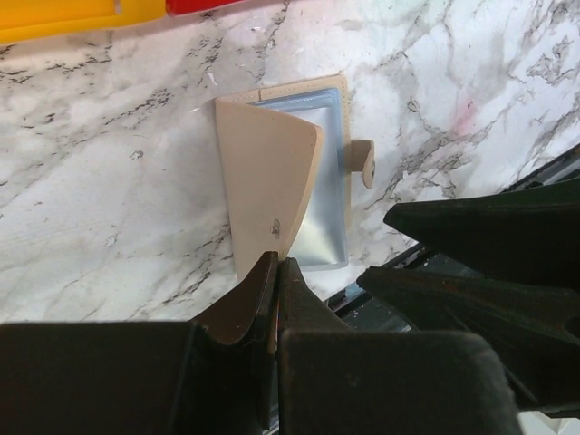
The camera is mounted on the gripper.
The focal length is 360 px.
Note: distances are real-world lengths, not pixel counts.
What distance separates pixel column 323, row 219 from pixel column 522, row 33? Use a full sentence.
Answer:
The real-world distance between pixel column 323, row 219 and pixel column 522, row 33 is approximately 9.6 inches.
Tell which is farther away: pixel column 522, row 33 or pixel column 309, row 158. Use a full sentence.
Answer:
Between pixel column 522, row 33 and pixel column 309, row 158, the more distant from the lens is pixel column 522, row 33.
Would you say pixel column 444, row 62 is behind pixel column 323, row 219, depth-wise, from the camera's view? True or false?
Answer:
True.
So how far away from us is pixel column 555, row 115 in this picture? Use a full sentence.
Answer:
The camera is separated from pixel column 555, row 115 by 14.6 inches.
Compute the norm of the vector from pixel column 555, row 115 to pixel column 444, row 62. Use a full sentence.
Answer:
Measured point to point, pixel column 555, row 115 and pixel column 444, row 62 are 8.1 inches apart.
